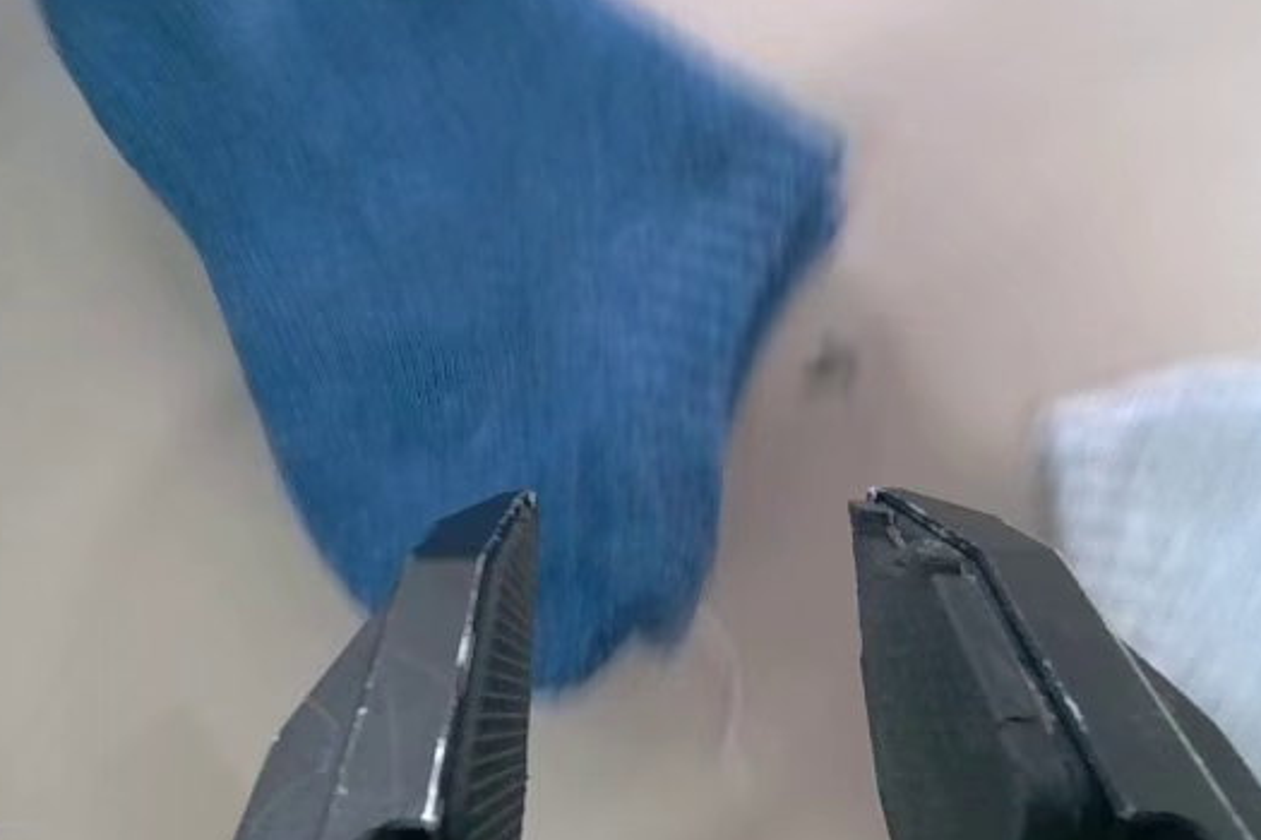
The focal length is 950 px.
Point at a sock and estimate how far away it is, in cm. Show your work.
Location: (426, 214)
Endpoints: (219, 304), (698, 54)
Size in pixels = sqrt((698 - 219)**2 + (304 - 54)**2) = 540 px
Real size ~ 8.1 cm
Distance from the camera = focal length * real size / size in pixels = 950 * 8.1 / 540 = 14.2 cm
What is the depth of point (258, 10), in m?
0.161
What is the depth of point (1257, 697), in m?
0.116
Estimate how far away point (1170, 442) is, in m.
0.135
